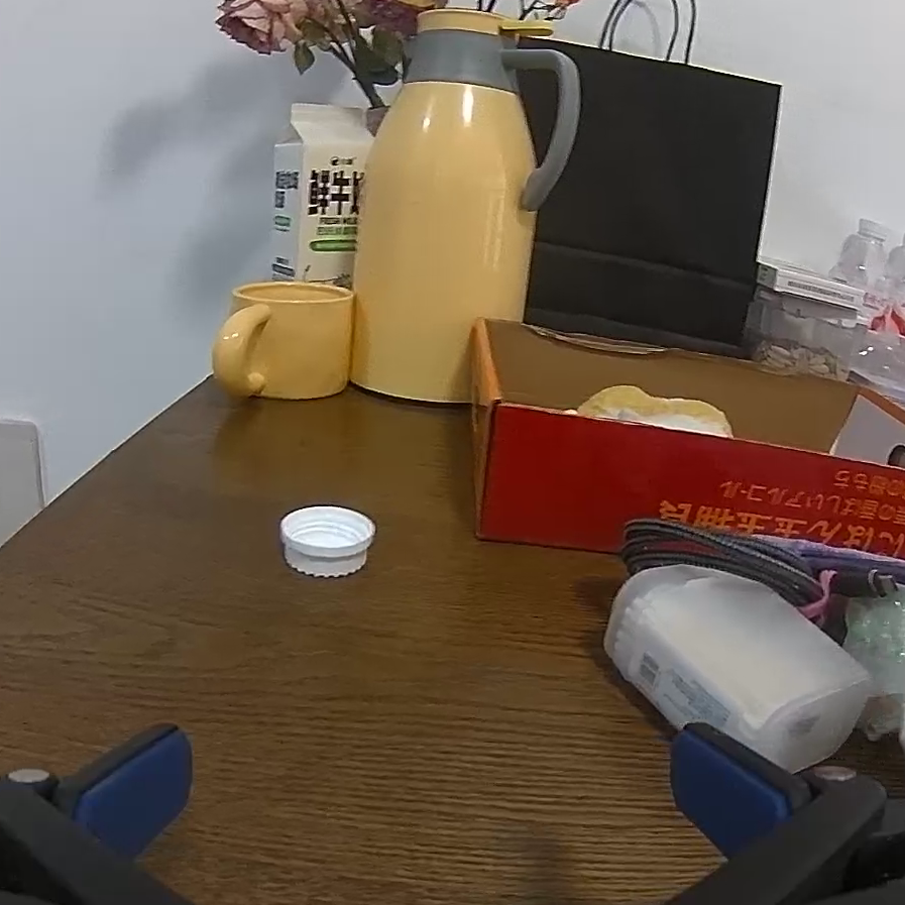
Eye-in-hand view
**If the photo were read like a map with north at the top, which of the white bottle cap near 326,540 or the yellow mug would be further north?
A) the yellow mug
B) the white bottle cap**
A

**Pulling the yellow mug toward the side edge of the photo it's closest to: left or right?
A) left
B) right**
A

**If you convert top-origin pixel y to y-up coordinates using y' = height - y, which has the smaller y', the white bottle cap near 326,540 or the yellow thermos?
A) the yellow thermos
B) the white bottle cap**
B

**Of the yellow mug and the yellow thermos, how many sit further left in the photo than the yellow thermos: one or none?
A) one
B) none**
A

